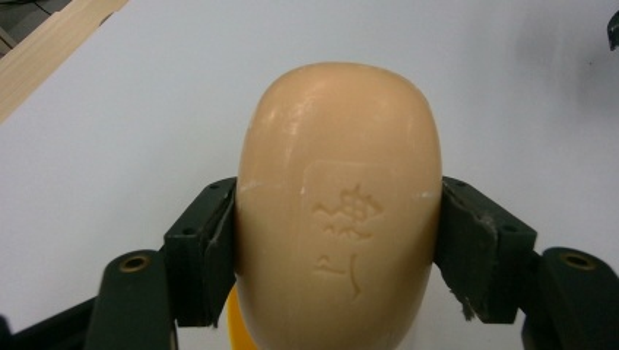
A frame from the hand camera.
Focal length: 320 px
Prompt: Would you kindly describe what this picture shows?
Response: A smooth, peach-coloured bar of soap with embossed markings is held between two dark gripper fingers over a white surface, with a bit of something yellow-orange behind it and a strip of light wood in the top left corner.

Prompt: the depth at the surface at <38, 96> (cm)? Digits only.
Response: 26.9

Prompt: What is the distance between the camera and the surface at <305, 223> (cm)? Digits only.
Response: 7.3

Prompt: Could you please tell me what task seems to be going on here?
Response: A gripper seems to be picking up or holding a bar of soap above a white surface.

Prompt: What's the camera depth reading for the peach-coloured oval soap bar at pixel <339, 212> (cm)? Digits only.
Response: 7.3

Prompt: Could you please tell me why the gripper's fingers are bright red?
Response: The gripper's fingers are actually dark, close to black, rather than bright red.

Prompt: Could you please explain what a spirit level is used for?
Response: A spirit level is used to check whether a surface is perfectly horizontal or vertical.

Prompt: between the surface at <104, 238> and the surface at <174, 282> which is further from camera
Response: surface at <104, 238>

